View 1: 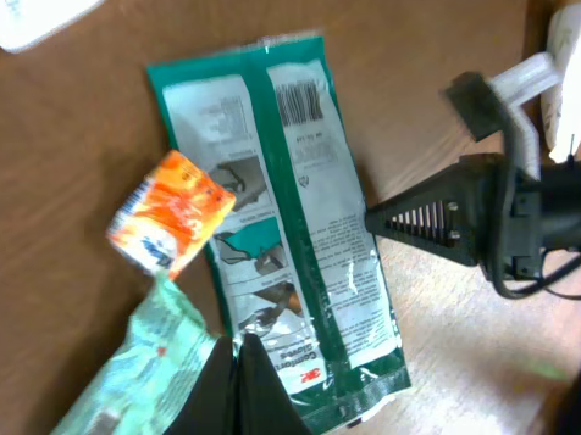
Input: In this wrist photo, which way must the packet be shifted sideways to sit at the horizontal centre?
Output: right
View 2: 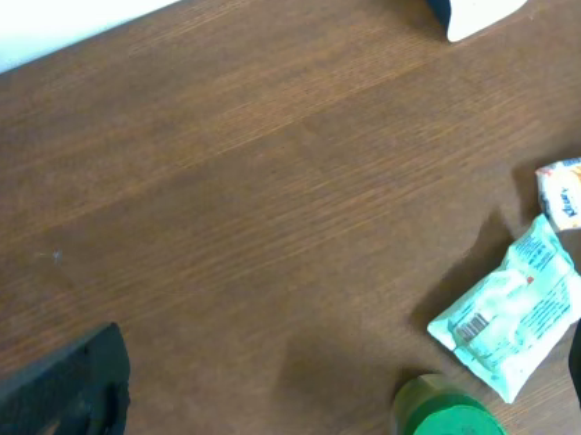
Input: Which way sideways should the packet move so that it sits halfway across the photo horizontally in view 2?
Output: left
